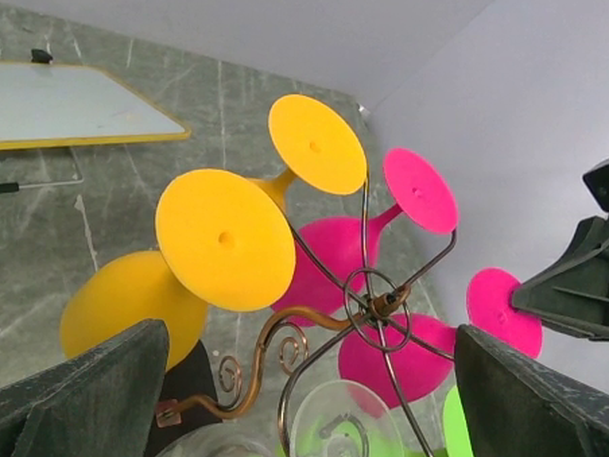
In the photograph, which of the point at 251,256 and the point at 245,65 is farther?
the point at 245,65

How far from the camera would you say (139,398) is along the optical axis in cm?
12.4

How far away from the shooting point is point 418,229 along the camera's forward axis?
3.337 ft

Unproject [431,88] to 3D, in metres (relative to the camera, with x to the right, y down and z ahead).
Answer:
(0.244, -0.267, 1.025)

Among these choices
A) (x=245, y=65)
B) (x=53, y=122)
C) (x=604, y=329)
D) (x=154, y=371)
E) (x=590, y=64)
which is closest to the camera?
(x=154, y=371)

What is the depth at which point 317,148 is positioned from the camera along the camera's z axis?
1.115 ft

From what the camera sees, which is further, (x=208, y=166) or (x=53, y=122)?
(x=208, y=166)

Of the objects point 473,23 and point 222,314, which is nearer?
point 222,314

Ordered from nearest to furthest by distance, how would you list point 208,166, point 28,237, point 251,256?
point 251,256 < point 28,237 < point 208,166

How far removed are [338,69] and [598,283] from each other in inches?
28.26

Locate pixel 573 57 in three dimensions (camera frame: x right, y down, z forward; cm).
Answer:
(42.1, -26.8, 83.2)

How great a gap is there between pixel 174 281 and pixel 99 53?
55.3cm

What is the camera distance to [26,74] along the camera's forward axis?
1.929 ft

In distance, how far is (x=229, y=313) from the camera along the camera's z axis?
0.652 meters

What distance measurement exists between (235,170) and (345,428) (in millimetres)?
580

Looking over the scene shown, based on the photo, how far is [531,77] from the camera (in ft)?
2.888

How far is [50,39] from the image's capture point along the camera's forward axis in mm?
691

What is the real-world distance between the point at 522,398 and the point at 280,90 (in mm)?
904

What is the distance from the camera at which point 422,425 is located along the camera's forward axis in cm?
76.0

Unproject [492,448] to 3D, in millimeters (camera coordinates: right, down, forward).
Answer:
(39, 45, 105)

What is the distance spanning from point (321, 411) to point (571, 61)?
2.631ft

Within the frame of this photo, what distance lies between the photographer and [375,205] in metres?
0.964

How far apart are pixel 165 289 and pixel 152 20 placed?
0.601 meters
